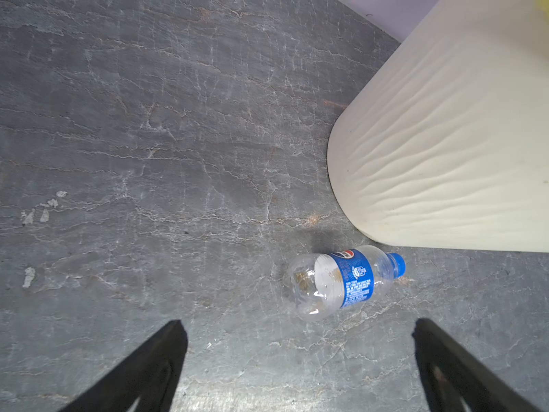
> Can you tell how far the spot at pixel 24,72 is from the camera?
238 millimetres
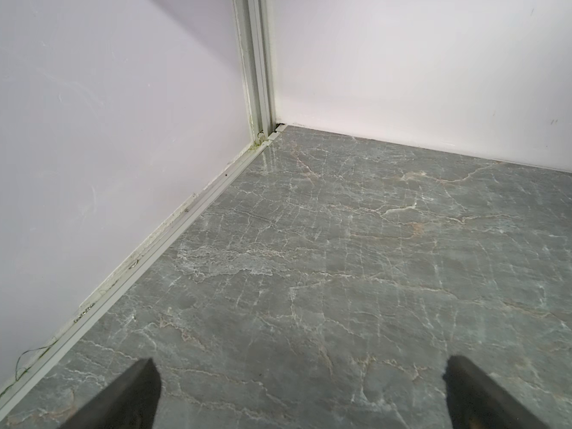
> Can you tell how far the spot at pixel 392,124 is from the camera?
425 millimetres
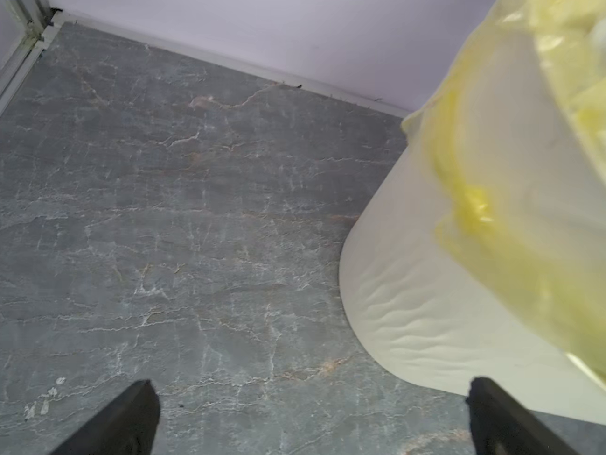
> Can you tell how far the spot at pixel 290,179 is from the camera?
422 millimetres
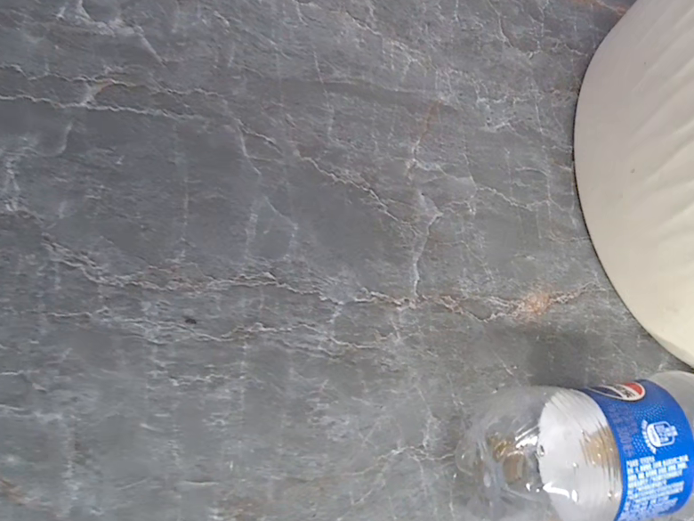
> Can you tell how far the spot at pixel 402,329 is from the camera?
264 millimetres
